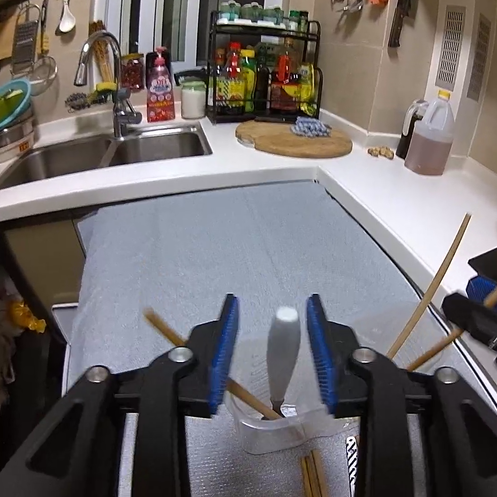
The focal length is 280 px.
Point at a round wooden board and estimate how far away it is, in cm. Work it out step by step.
Location: (274, 139)
Edges: (235, 133), (351, 147)
Size in the image = √((351 − 235)² + (147 − 133)²) = 117 px
Actual size ≈ 33.5 cm
Distance from the camera = focal length × actual size ÷ size in the image = 280 × 33.5 ÷ 117 = 80.2 cm
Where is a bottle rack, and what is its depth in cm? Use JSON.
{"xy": [241, 31], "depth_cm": 79.8}
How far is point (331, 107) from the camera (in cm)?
93.2
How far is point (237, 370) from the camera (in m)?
0.282
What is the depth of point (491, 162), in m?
0.697
